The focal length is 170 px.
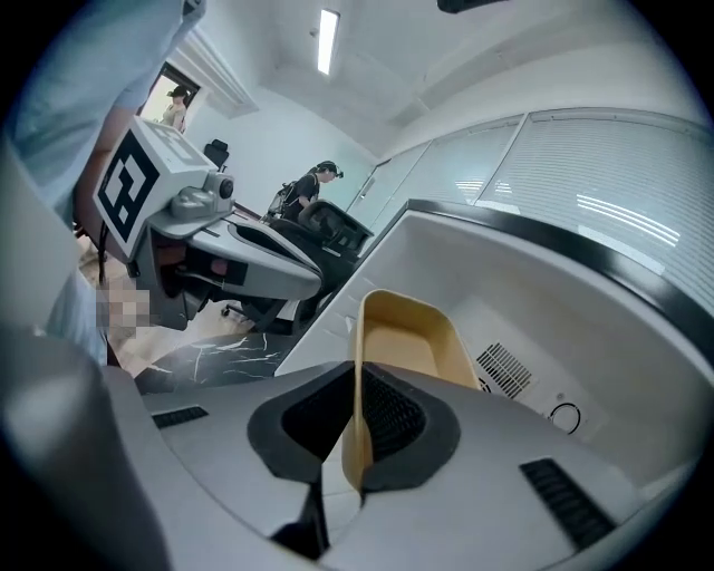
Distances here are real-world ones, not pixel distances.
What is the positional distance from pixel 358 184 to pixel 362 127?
1.135 meters

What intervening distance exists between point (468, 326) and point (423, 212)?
8.82 inches

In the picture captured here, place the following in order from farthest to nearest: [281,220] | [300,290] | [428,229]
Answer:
1. [281,220]
2. [428,229]
3. [300,290]

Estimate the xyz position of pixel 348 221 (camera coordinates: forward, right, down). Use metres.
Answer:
(0.637, -0.038, -0.246)

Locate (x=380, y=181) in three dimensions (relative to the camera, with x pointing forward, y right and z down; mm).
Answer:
(2171, 323, -1463)

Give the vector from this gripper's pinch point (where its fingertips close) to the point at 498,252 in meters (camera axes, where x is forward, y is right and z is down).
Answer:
(0.019, 0.133, -0.081)

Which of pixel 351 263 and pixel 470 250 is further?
pixel 351 263

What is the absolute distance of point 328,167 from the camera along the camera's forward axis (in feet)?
5.155

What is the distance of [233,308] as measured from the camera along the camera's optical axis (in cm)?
123.9

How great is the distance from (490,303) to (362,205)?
97.82 inches

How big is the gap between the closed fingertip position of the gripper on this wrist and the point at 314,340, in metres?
0.215

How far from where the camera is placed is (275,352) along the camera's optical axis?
0.440 meters

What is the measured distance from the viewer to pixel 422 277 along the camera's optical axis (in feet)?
0.953

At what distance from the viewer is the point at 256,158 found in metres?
2.489

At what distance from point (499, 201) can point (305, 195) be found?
1562 mm

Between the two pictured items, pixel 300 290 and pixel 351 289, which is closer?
pixel 300 290

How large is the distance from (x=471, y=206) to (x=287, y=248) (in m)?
0.194

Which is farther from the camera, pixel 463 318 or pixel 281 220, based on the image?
pixel 281 220

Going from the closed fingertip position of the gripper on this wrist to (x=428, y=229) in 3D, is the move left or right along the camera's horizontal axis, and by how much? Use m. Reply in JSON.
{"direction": "right", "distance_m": 0.104}

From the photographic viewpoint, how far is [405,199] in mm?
1313

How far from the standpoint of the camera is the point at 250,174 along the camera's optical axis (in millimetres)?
2607

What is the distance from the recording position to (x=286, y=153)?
2570mm

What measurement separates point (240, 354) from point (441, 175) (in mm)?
1451

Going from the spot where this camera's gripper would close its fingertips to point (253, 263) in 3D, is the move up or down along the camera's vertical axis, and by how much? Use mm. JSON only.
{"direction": "up", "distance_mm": 69}

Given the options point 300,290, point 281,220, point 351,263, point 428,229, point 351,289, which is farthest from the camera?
point 351,263

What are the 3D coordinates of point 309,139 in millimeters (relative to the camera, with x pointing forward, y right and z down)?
(2531, -910, -2703)

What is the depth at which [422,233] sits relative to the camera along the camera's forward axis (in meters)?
0.240
